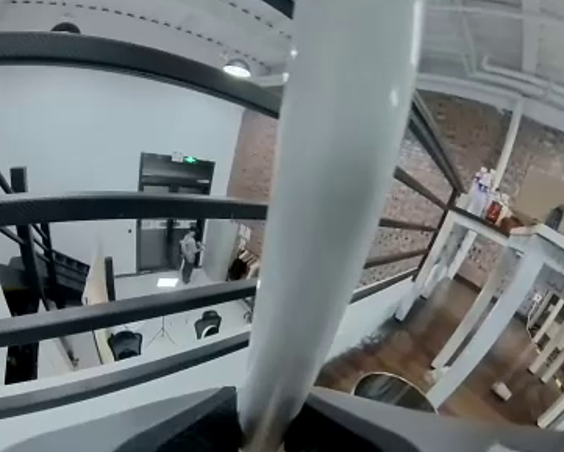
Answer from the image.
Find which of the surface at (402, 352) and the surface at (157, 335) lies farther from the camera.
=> The surface at (157, 335)
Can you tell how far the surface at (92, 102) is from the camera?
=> About 3575 millimeters
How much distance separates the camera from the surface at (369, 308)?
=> About 1164 millimeters
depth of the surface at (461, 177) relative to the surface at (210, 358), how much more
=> About 2444 millimeters
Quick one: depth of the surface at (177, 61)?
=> About 251 millimeters
